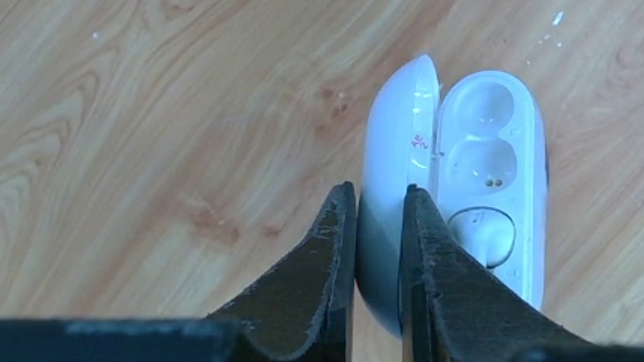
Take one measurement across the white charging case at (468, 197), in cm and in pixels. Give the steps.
Actual size ≈ 4.3 cm
Edge pixels: (362, 193), (545, 200)
Size in the image = √((545 − 362)² + (200 − 193)²) = 183 px
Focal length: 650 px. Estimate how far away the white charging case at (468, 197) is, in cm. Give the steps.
Distance = focal length × actual size ÷ size in the image = 650 × 4.3 ÷ 183 = 15.3 cm
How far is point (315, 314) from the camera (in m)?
0.08
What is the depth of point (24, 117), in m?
0.34
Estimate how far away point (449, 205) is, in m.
0.15
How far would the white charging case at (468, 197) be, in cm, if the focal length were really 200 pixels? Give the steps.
Distance = focal length × actual size ÷ size in the image = 200 × 4.3 ÷ 183 = 4.7 cm
